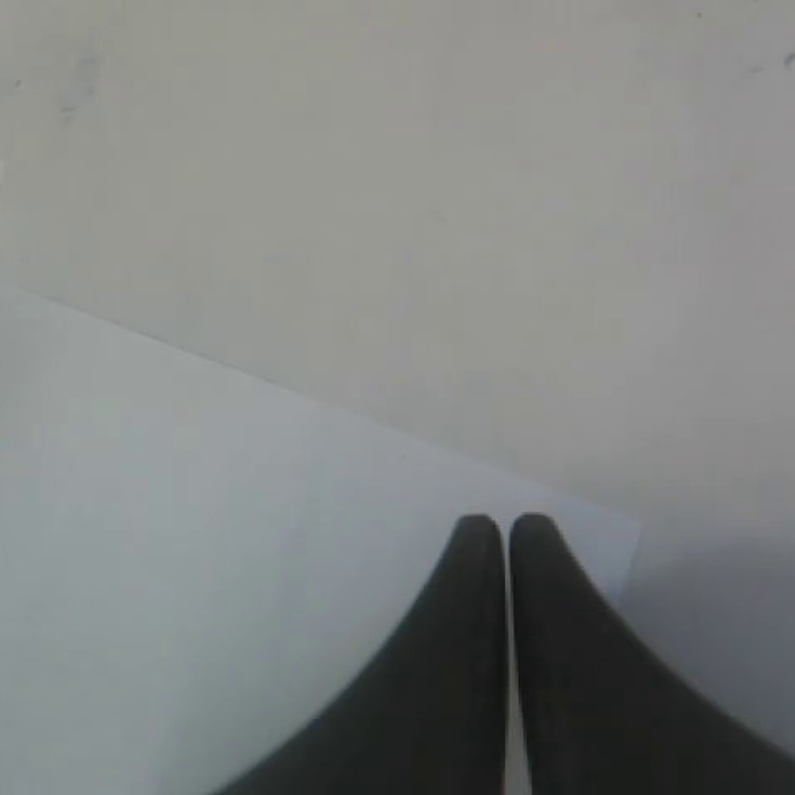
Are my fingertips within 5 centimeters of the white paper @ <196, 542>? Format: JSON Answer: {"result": false}
